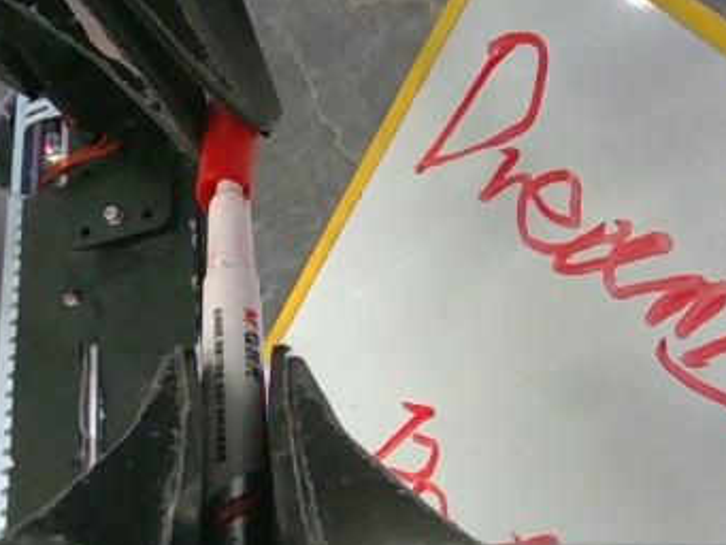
camera-to-spot at (394, 335) distance (centimetres) ... 31.8
range to the spot at (269, 199) (centimetres) ... 50.1
foreground pick, the spot at (156, 145) vs the spot at (712, 41) ... spot at (712, 41)
depth to the spot at (343, 397) (centimetres) ... 33.9
straight-line distance the spot at (81, 320) to the spot at (343, 397) (centimetres) ... 21.9
the spot at (81, 320) depth (centimetres) ... 49.8
the spot at (92, 224) distance from lens (centimetres) ... 51.9
